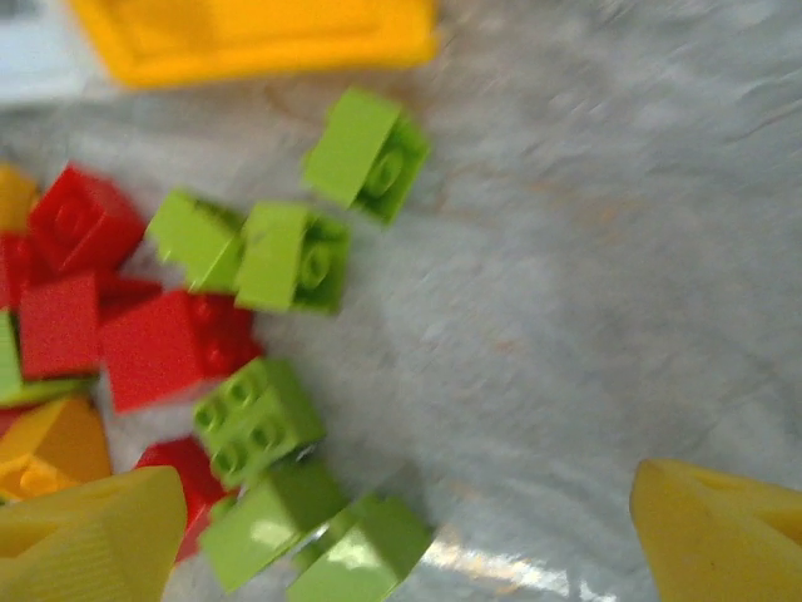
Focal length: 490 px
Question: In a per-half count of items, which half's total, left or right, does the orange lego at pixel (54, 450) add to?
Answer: Left.

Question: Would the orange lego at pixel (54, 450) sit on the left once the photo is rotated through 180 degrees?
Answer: No.

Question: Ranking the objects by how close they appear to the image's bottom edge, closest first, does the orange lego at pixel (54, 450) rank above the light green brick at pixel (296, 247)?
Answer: Yes.

